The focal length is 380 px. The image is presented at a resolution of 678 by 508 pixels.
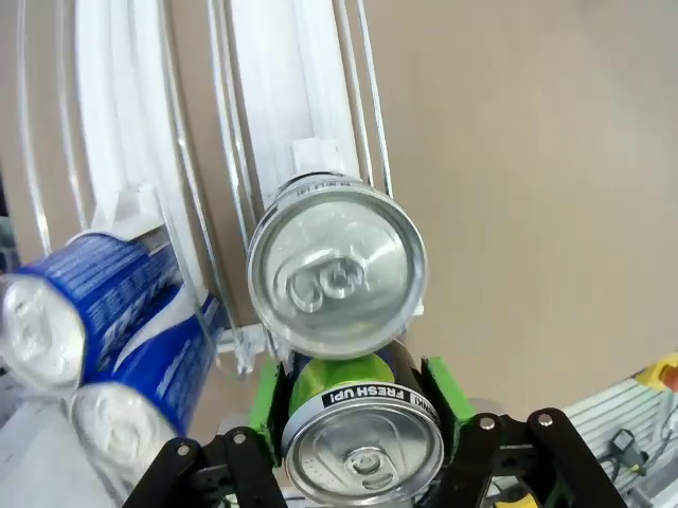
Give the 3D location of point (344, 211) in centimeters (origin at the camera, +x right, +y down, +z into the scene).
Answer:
(0.2, -1.4, 11.2)

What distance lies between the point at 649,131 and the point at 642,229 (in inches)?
3.80

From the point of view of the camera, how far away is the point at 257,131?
9.12 inches

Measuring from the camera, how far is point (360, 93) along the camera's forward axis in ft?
0.778

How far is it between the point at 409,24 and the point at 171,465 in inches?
10.83

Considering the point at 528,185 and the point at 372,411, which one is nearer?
the point at 372,411

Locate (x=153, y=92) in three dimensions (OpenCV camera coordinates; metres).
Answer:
(-0.122, -0.109, 0.215)

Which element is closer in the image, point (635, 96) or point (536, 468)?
point (536, 468)

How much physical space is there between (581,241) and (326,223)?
0.899ft

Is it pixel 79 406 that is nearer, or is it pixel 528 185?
pixel 79 406

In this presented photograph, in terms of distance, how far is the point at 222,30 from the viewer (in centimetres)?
21.3

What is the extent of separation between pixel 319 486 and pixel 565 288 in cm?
28.1

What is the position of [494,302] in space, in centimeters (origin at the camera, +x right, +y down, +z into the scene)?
(12.3, 3.3, 28.9)

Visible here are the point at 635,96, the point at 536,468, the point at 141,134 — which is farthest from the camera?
the point at 635,96

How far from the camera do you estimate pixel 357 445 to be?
0.343 feet

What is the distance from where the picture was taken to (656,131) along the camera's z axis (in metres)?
0.270

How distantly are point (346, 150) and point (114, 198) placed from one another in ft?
0.518

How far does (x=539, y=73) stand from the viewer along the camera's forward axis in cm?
24.6

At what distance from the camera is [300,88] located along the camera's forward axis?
227mm

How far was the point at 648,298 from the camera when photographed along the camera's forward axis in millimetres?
316

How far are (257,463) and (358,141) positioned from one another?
207 mm

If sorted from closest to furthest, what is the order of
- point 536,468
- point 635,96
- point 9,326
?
point 536,468 → point 9,326 → point 635,96

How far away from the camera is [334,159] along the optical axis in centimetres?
24.1
